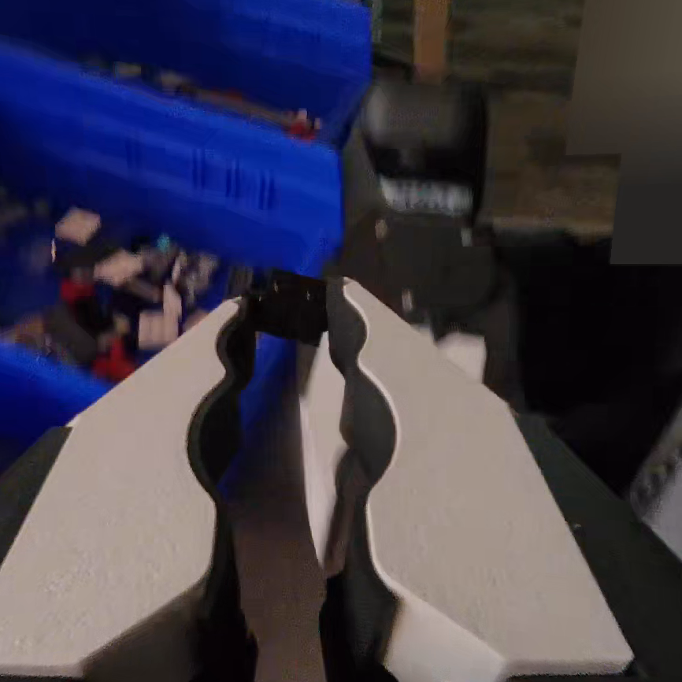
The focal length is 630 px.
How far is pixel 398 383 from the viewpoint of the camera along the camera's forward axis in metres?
0.104

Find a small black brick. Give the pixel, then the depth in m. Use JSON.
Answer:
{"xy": [284, 307], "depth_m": 0.150}

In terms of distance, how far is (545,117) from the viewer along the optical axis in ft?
8.065

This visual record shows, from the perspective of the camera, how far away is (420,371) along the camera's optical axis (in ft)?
0.354

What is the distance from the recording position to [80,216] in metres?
0.446

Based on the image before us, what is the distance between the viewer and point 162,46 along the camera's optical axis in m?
0.594

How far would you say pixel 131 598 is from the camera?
6.7 cm

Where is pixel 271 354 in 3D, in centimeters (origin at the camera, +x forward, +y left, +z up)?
(32.8, 3.8, -0.8)

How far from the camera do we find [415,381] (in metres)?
0.105

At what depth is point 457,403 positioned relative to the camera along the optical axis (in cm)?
10.1
